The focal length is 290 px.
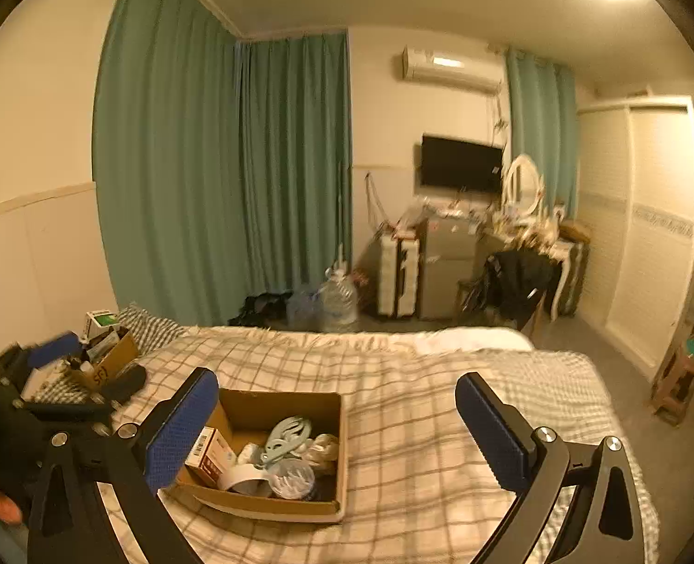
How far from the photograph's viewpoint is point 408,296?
2.099 metres

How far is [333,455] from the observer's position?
1.124 ft

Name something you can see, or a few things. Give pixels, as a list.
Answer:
- stool [679, 385]

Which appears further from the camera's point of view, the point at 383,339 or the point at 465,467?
the point at 383,339

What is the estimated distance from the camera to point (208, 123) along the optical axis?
1534 mm

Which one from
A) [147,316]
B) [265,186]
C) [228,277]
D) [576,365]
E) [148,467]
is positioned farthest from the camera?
[265,186]

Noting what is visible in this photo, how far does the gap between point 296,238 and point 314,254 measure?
213 millimetres

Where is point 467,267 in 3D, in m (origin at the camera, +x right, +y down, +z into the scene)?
(0.920, -0.114, 2.038)

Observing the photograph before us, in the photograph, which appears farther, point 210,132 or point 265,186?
point 265,186

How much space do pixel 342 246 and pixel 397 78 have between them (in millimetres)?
1573

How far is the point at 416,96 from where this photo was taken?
1.965 meters

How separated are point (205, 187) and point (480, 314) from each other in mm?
1819

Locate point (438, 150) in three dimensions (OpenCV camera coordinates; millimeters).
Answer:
(741, -1065, 2053)

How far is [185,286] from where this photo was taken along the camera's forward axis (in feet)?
4.764

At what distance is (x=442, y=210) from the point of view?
206.0 centimetres

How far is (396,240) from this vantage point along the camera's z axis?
1969 mm

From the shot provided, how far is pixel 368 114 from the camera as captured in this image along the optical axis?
2.055 m

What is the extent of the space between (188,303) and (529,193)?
2777 mm
